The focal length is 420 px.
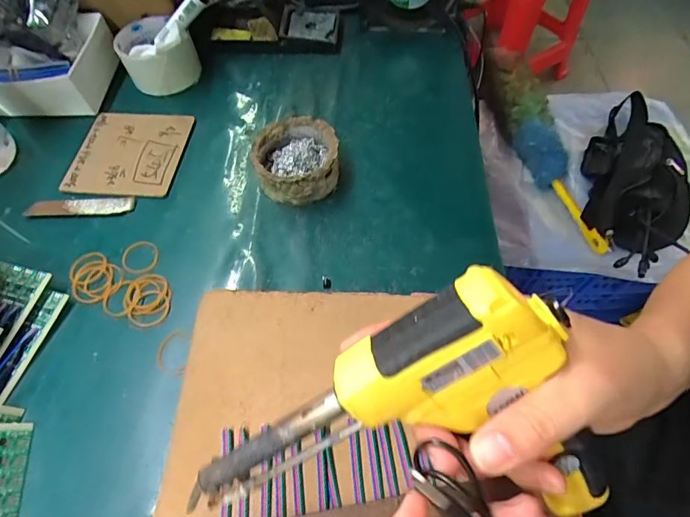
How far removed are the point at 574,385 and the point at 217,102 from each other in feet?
1.56

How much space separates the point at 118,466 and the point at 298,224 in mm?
235

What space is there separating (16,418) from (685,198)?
1.01 m

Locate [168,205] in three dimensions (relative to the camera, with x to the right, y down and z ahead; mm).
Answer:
(-174, -52, 414)

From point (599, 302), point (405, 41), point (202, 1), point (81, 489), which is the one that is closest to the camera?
point (81, 489)

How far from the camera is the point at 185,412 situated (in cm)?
29.2

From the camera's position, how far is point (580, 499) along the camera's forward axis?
0.710ft

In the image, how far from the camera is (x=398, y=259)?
362 mm

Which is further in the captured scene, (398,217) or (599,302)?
(599,302)

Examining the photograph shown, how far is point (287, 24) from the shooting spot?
55.5 cm

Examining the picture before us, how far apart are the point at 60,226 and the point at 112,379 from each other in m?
0.17

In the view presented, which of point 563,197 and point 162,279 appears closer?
point 162,279

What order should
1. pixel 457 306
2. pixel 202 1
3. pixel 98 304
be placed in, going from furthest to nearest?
pixel 202 1, pixel 98 304, pixel 457 306

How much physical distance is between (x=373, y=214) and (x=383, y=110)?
0.14 m

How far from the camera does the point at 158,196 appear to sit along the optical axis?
420 millimetres

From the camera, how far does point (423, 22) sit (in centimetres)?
55.3

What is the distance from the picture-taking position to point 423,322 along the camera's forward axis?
0.17 m

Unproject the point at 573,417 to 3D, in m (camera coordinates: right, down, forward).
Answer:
(0.087, 0.060, 0.159)

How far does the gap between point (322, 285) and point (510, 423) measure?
0.22 metres

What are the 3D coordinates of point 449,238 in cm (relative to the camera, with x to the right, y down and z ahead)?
(9.4, -1.8, 37.5)

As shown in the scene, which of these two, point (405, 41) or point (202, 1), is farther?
point (405, 41)

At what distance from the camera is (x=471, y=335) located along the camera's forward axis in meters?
0.16

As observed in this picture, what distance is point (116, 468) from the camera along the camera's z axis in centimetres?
29.4
